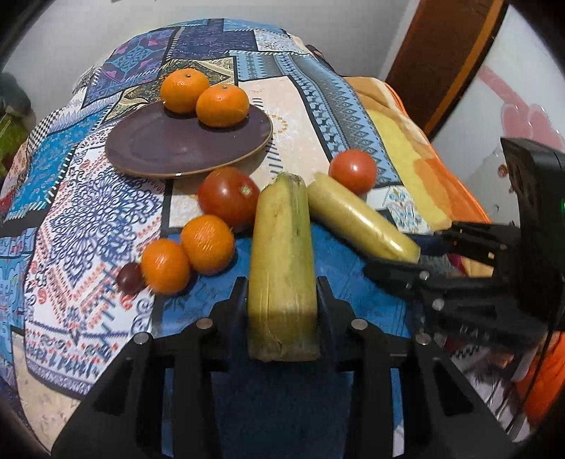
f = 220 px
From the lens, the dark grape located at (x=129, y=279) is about 0.113 metres away.
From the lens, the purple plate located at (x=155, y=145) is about 0.197 metres away.
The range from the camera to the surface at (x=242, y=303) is 0.095 metres.
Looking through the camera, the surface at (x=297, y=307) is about 0.092 metres away.
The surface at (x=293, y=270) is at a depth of 0.103 metres.
